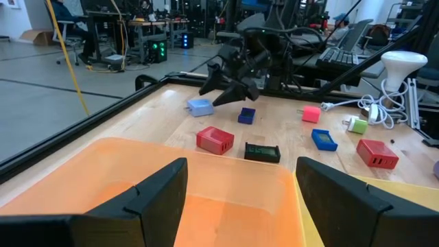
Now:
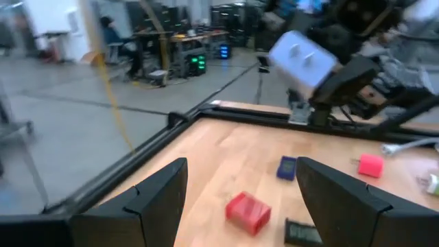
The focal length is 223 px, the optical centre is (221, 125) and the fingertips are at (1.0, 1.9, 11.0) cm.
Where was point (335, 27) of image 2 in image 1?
out of view
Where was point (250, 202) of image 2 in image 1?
[217, 131]
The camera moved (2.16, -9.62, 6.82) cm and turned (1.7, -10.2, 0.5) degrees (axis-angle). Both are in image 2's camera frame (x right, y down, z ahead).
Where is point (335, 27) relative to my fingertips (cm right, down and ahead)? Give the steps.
Same point in image 1: out of view, so can't triangulate
Depth ≈ 24.8 cm
Right of the camera ≈ 12.9 cm
Down from the camera ≈ -11.1 cm
Offset = (right, down, depth) - fingertips = (12.9, -11.1, 24.8) - (1.0, 1.9, 11.0) = (11.9, -13.0, 13.8) cm
Between the fingers? no
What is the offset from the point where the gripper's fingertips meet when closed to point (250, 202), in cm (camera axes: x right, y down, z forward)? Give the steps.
Same point in image 1: (217, 131)
Lens distortion: small
Without the rotation = (217, 131) rotated by (-1.7, 10.2, -0.5) degrees = (257, 138)
Parallax in y = 138 - 202 = -64 px
Pixels from centre = 138 - 125 = 13 px
Depth = (focal length × move down - pixels from centre × move ahead) / parallax = (223 × (-9.62) - 13 × 6.82) / (-64) = (-2145.26 - 88.66) / (-64) = -2233.92 / (-64) = 34.9 cm
Right of the camera = (x - centre x) × depth / focal length = (250 - 221) × 34.9 / 223 = 4.5 cm
Down from the camera = (y - centre y) × depth / focal length = (202 - 125) × 34.9 / 223 = 12.1 cm
Offset = (right, down, depth) - fingertips = (4.5, 12.1, 34.9) - (1.0, 1.9, 11.0) = (3.5, 10.2, 23.9) cm
Between the fingers? no
